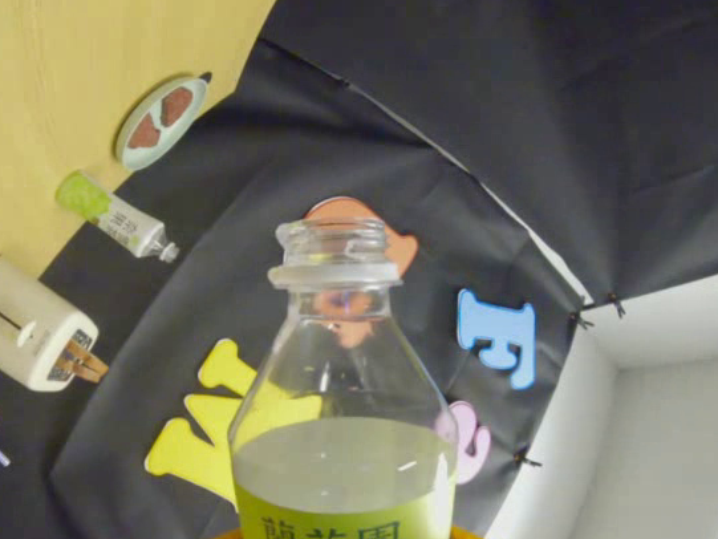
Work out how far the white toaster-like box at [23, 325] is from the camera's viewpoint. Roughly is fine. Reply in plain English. Roughly 0.40 metres.
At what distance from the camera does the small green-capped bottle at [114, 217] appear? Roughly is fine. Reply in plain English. 0.53 metres.
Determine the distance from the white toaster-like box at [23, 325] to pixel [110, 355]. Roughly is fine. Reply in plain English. approx 0.31 metres
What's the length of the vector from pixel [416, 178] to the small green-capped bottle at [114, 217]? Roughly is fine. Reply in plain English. It's about 0.83 metres.
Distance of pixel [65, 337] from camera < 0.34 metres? No.
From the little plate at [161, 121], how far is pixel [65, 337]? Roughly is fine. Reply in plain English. Somewhere around 0.42 metres.
